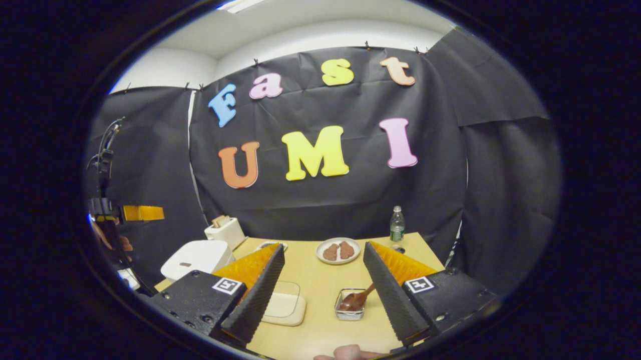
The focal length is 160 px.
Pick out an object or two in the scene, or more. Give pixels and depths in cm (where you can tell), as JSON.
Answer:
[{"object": "chopstick holder", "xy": [349, 308]}, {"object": "table", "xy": [320, 279], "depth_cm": 48.8}, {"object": "rice tray", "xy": [285, 306]}]

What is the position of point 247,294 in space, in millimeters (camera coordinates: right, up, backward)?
(-41, -71, -61)

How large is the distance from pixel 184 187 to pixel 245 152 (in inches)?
20.56

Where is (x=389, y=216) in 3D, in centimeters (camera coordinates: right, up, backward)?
(36.8, -20.3, -80.3)

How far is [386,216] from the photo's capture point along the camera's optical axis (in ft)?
2.64

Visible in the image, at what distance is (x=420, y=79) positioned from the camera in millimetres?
663

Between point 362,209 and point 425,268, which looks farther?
point 362,209

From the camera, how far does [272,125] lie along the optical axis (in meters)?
0.87

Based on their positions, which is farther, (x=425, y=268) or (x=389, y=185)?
(x=389, y=185)

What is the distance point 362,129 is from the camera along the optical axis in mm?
798

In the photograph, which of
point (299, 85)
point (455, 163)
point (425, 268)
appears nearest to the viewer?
point (425, 268)

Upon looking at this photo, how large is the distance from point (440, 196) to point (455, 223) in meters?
0.24

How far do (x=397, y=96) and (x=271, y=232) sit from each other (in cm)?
121.2

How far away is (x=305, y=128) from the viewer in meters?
0.85

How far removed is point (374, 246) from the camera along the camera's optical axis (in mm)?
130

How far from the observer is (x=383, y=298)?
0.07m

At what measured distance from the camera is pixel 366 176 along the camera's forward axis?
0.81 m

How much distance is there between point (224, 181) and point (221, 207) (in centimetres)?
21.1
